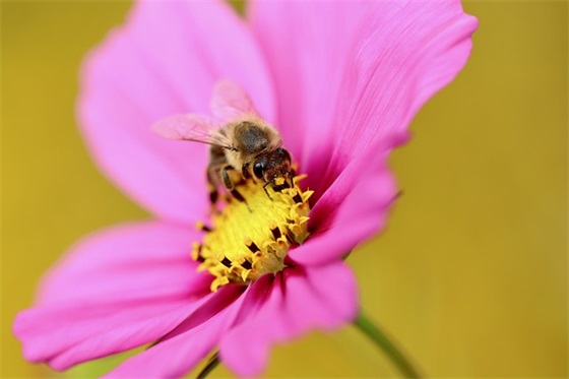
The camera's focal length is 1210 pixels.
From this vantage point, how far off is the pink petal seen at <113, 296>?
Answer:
The camera sees the pink petal seen at <113, 296> at a depth of 10.9 centimetres.
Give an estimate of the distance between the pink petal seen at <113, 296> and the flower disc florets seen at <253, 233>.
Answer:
The estimated distance from the flower disc florets seen at <253, 233> to the pink petal seen at <113, 296> is 1.5 centimetres.
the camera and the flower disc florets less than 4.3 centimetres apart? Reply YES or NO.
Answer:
NO
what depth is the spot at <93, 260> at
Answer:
The spot at <93, 260> appears at a camera distance of 12.2 centimetres.
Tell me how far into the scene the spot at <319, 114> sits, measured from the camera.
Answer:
The spot at <319, 114> lies at roughly 10.7 centimetres from the camera.
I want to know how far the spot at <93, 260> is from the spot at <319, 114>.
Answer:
The distance separating the spot at <93, 260> and the spot at <319, 114> is roughly 3.0 centimetres.
